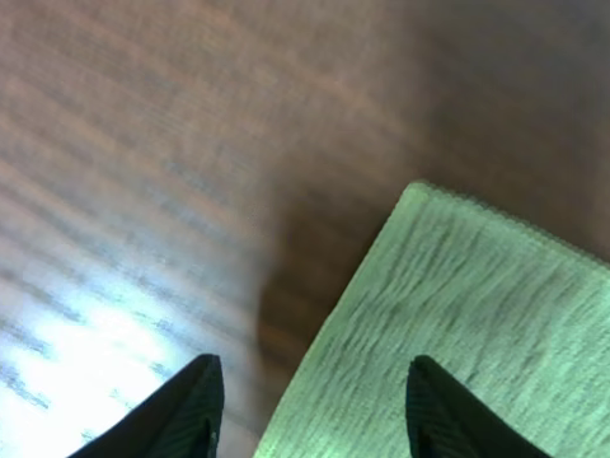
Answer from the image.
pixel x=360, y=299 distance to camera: 5 in.
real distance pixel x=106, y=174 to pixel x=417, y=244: 4 in.
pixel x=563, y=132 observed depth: 5 in.
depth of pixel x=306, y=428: 5 in.
